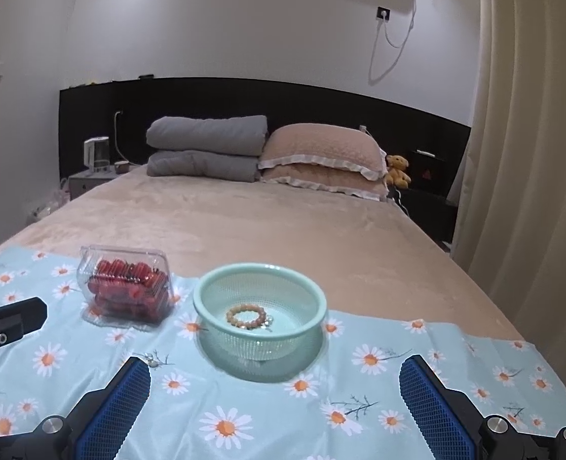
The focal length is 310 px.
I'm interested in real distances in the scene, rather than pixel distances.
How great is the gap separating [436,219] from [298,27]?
4.995 feet

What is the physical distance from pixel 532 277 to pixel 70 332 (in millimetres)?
1554

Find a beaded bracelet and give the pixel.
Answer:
(247, 317)

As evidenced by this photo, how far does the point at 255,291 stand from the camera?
0.57 m

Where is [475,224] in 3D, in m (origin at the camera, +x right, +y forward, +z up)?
(1.092, 1.539, 0.067)

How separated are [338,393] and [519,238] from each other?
130.7cm

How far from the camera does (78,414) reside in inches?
2.51

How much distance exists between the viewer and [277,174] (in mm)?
1646

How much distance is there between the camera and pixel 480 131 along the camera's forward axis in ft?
4.94

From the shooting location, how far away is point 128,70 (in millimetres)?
1838

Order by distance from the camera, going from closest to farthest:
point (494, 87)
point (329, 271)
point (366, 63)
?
point (329, 271) < point (494, 87) < point (366, 63)

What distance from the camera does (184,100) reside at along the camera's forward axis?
185.7 centimetres

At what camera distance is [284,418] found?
34.2 centimetres

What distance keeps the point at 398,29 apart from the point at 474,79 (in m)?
0.65

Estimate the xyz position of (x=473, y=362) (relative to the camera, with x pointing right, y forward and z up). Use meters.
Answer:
(0.351, 0.453, -0.227)

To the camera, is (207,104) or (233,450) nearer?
(233,450)

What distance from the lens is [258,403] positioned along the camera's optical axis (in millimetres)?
362

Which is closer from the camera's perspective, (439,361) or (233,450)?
(233,450)
